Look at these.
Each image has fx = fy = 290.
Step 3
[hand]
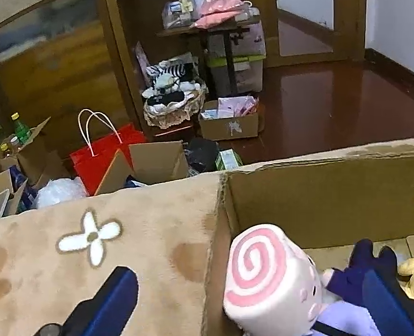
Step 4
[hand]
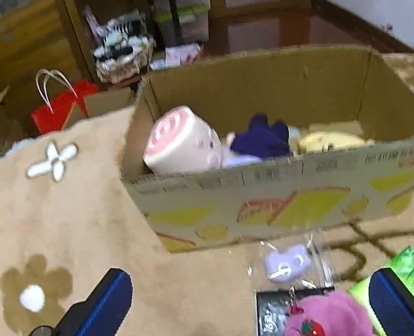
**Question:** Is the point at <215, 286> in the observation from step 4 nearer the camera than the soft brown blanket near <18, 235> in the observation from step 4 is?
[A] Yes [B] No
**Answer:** A

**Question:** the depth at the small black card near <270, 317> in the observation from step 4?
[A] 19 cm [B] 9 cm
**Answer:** A

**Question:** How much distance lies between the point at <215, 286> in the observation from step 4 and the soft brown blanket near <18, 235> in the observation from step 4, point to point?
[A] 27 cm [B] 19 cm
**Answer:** A

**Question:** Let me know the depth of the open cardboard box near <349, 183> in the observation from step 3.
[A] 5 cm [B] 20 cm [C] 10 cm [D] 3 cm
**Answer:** B

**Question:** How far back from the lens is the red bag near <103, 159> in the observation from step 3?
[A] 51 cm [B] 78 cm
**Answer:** B

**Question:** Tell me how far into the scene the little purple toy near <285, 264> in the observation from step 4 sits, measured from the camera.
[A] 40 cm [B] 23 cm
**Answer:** B

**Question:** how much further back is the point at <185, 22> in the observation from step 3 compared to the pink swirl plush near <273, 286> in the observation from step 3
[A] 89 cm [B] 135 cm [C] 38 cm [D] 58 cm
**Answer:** A

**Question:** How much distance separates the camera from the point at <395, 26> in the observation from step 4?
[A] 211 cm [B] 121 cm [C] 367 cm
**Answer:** B

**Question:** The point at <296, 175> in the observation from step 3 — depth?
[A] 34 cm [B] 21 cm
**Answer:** B

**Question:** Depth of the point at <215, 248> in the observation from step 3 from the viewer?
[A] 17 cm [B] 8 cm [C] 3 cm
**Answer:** A

